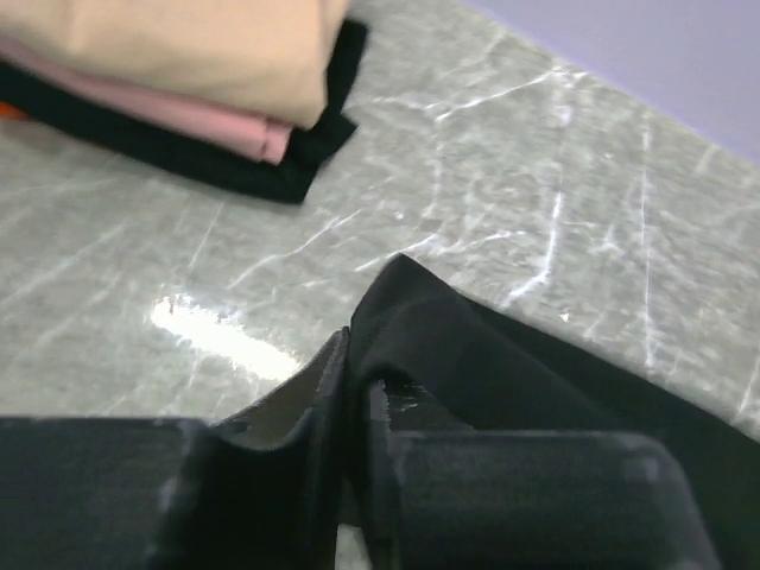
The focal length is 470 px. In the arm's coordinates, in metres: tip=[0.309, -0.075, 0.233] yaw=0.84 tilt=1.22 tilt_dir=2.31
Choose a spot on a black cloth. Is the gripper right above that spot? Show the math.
Black cloth: at (188, 157)
Going straight down, the gripper lands at: (294, 401)
Gap right in the image ≈ -0.095 m
Gap up in the image ≈ 0.174 m
Image right, in the arm's axes = (cos(yaw), sin(yaw)) = (cos(0.84), sin(0.84)) = (0.667, 0.745)
Image up, in the arm's axes = (-sin(yaw), cos(yaw)) = (-0.745, 0.667)
Move = gap right × image right + gap up × image up = -0.095 × (0.667, 0.745) + 0.174 × (-0.745, 0.667) = (-0.193, 0.045) m
New position = tip + move = (0.309, -0.075) + (-0.193, 0.045) = (0.116, -0.030) m
Length of the move = √((-0.193)² + 0.045²) = 0.198 m
Lined up (within 0.02 m)? 0.198 ≥ 0.02, so no
